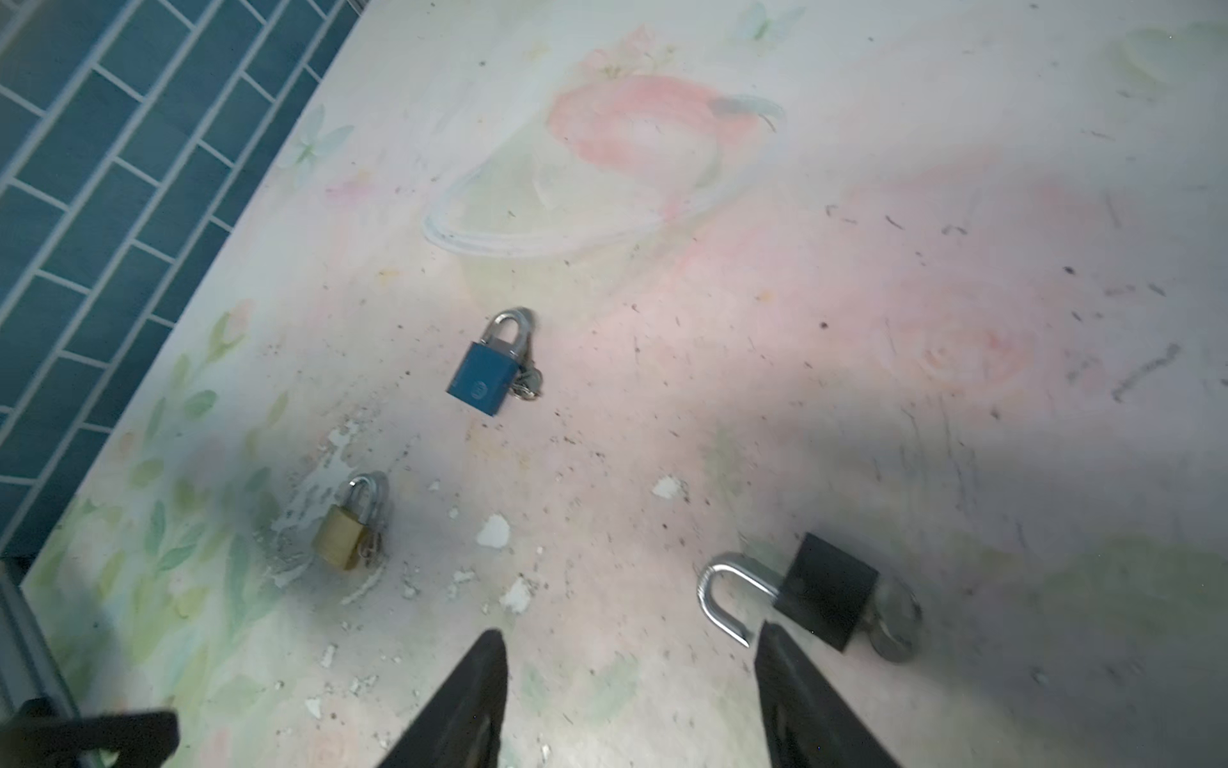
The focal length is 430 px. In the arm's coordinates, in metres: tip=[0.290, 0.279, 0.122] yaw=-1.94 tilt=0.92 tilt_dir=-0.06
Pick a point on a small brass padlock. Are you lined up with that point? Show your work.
Small brass padlock: at (343, 534)
Where the gripper would land, going straight down: (713, 622)
Offset right in the image: about -0.224 m
Offset up in the image: about 0.043 m
Image right, in the arm's axes = (cos(yaw), sin(yaw)) = (cos(-1.94), sin(-1.94)) = (-0.361, -0.933)
Image up, in the arm's axes = (-sin(yaw), cos(yaw)) = (0.933, -0.361)
Move = offset right * image right + offset up * image up = -0.224 * (-0.361, -0.933) + 0.043 * (0.933, -0.361) = (0.121, 0.193) m
New position = tip + move = (0.290, 0.279) + (0.121, 0.193) = (0.411, 0.472) m
Length of the move = sqrt(0.121^2 + 0.193^2) = 0.228 m
Lined up (within 0.02 m)? 0.228 >= 0.02, so no
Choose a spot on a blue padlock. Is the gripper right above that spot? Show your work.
Blue padlock: at (492, 363)
Where the gripper would land, going straight down: (713, 622)
Offset right in the image: about -0.118 m
Offset up in the image: about 0.130 m
Image right, in the arm's axes = (cos(yaw), sin(yaw)) = (cos(-1.94), sin(-1.94)) = (-0.361, -0.933)
Image up, in the arm's axes = (-sin(yaw), cos(yaw)) = (0.933, -0.361)
Move = offset right * image right + offset up * image up = -0.118 * (-0.361, -0.933) + 0.130 * (0.933, -0.361) = (0.164, 0.063) m
New position = tip + move = (0.290, 0.279) + (0.164, 0.063) = (0.454, 0.342) m
Length of the move = sqrt(0.164^2 + 0.063^2) = 0.176 m
Lined up (within 0.02 m)? 0.176 >= 0.02, so no
